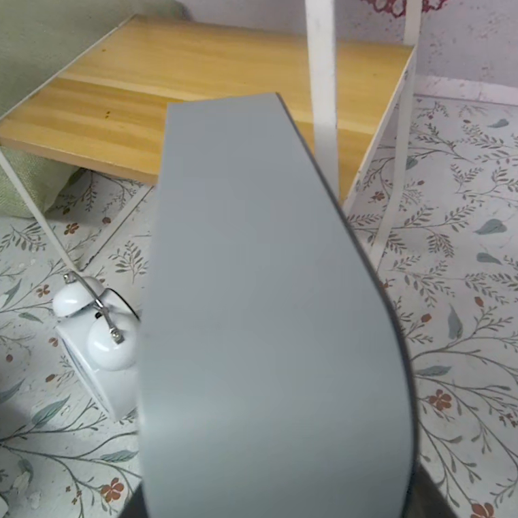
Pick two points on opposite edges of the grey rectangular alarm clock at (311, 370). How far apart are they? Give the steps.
Actual span ≈ 4.1 cm
Edge pixels: (138, 372), (408, 369)
Span in pixels = √((408 − 138)² + (372 − 369)²) = 270 px
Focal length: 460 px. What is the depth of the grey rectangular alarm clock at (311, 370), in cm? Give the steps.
Distance = focal length × actual span / span in pixels = 460 × 4.1 / 270 = 7.0 cm
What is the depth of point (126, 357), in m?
0.303
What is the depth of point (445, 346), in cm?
38.0
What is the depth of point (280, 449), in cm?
6.7
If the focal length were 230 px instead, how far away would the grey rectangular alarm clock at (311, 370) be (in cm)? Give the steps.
Distance = focal length × actual span / span in pixels = 230 × 4.1 / 270 = 3.5 cm
